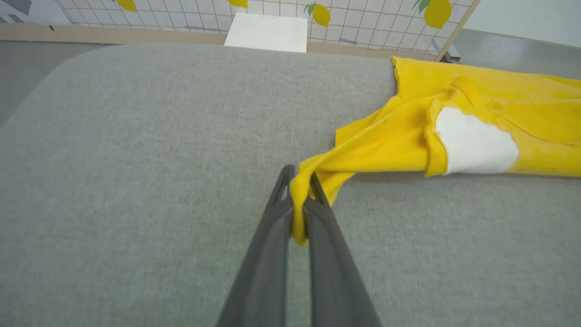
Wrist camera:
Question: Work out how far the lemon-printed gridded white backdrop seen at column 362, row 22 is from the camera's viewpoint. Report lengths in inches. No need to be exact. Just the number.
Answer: 26

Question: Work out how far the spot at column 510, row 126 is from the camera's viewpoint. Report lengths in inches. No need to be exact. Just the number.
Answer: 7

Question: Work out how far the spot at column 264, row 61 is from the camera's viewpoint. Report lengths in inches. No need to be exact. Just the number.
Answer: 9

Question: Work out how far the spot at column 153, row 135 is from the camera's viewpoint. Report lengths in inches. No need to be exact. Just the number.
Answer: 7

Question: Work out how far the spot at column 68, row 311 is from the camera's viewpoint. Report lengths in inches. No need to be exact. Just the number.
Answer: 4

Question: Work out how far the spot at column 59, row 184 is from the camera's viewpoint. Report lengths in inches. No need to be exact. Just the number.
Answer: 6

